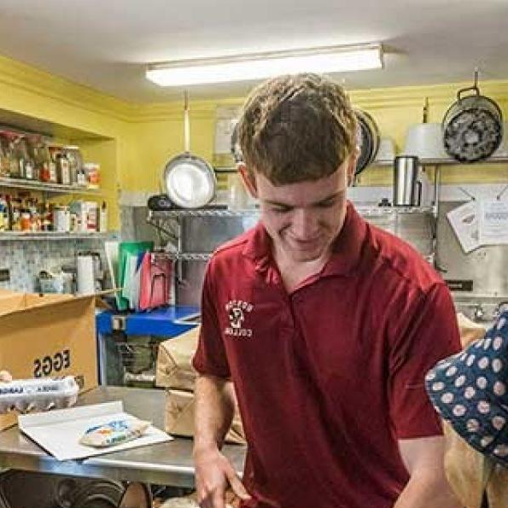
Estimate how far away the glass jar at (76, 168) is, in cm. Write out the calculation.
Edge pixels: (74, 146), (80, 186)
Actual size ≈ 28.5 cm
Size in pixels = √((80 − 74)² + (186 − 146)²) = 40 px
Focal length ≈ 650 px
Distance from the camera = focal length × actual size / size in pixels = 650 × 28.5 / 40 = 463.1 cm
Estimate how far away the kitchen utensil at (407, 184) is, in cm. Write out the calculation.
Edge pixels: (408, 155), (406, 207)
Actual size ≈ 33.6 cm
Size in pixels = √((408 − 406)² + (207 − 155)²) = 52 px
Distance from the camera = focal length × actual size / size in pixels = 650 × 33.6 / 52 = 420.0 cm
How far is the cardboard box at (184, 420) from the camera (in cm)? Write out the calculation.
Edge pixels: (164, 413), (242, 424)
Actual size ≈ 24.6 cm
Size in pixels = √((242 − 164)² + (424 − 413)²) = 79 px
Distance from the camera = focal length × actual size / size in pixels = 650 × 24.6 / 79 = 202.4 cm
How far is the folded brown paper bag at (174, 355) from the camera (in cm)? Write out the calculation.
Edge pixels: (192, 328), (185, 390)
Actual size ≈ 19.4 cm
Size in pixels = √((192 − 185)² + (390 − 328)²) = 62 px
Distance from the camera = focal length × actual size / size in pixels = 650 × 19.4 / 62 = 203.4 cm
